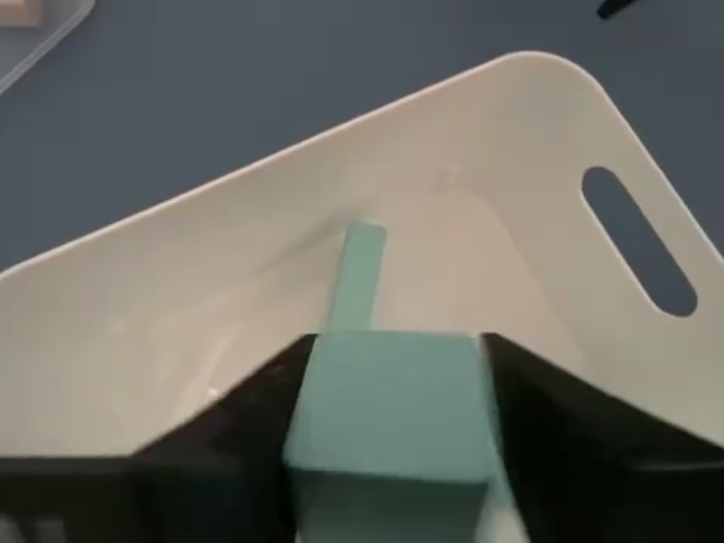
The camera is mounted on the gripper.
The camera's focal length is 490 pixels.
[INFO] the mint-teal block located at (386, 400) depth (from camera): 7.4 cm
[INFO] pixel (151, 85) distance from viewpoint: 21.9 cm
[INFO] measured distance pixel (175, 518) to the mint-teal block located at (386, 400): 4.0 cm
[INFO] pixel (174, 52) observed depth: 22.5 cm
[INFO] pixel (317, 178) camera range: 15.6 cm
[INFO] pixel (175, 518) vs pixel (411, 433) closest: Pixel (175, 518)
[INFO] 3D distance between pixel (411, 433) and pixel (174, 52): 22.1 cm
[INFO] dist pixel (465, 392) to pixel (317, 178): 9.8 cm
